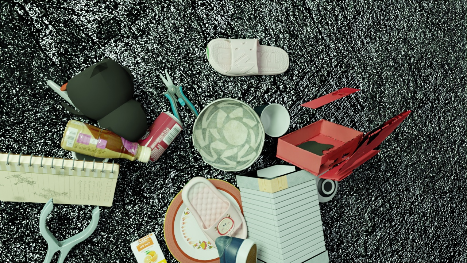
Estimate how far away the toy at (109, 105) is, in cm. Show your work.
Edges: (66, 87), (147, 126)
Physical size across the view ≈ 19.4 cm
Apparent size = √((147 - 66)² + (126 - 87)²) = 90 px
Focal length ≈ 330 px
Depth = focal length · physical size / apparent size = 330 · 19.4 / 90 = 71.1 cm
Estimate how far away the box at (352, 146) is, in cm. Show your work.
Edges: (278, 138), (398, 125)
Physical size across the view ≈ 28.7 cm
Apparent size = √((398 - 278)² + (138 - 125)²) = 121 px
Depth = focal length · physical size / apparent size = 330 · 28.7 / 121 = 78.3 cm
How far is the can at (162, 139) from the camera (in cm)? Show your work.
Edges: (180, 121), (149, 159)
Physical size across the view ≈ 11.7 cm
Apparent size = √((180 - 149)² + (159 - 121)²) = 49 px
Depth = focal length · physical size / apparent size = 330 · 11.7 / 49 = 78.8 cm
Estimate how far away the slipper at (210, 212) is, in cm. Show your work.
Edges: (199, 176), (240, 238)
Physical size across the view ≈ 18.1 cm
Apparent size = √((240 - 199)² + (238 - 176)²) = 74 px
Depth = focal length · physical size / apparent size = 330 · 18.1 / 74 = 80.7 cm
